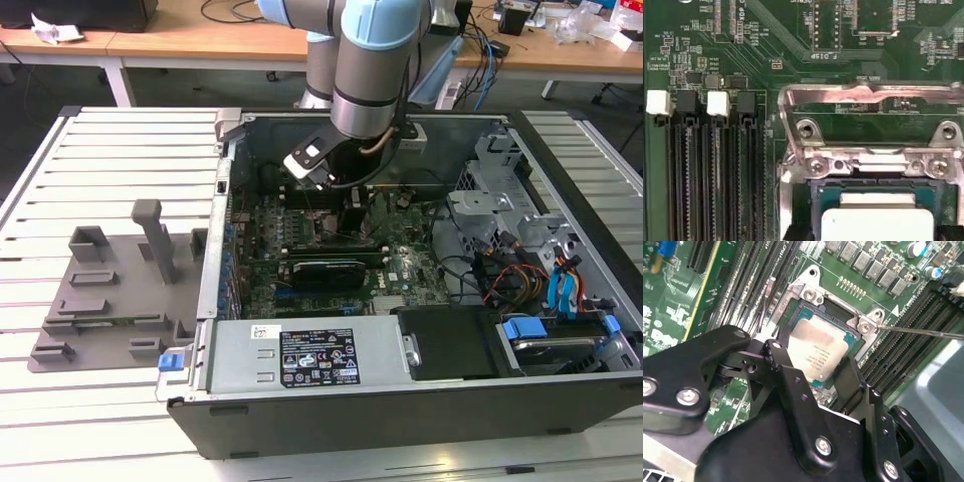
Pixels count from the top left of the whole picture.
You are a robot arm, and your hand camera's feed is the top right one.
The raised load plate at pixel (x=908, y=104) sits 153 millimetres from the camera.
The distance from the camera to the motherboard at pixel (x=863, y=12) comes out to 149 millimetres.
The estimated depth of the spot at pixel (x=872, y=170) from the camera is 152 millimetres.
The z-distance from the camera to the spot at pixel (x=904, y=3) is 147 millimetres.
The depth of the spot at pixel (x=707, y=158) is 160 millimetres.
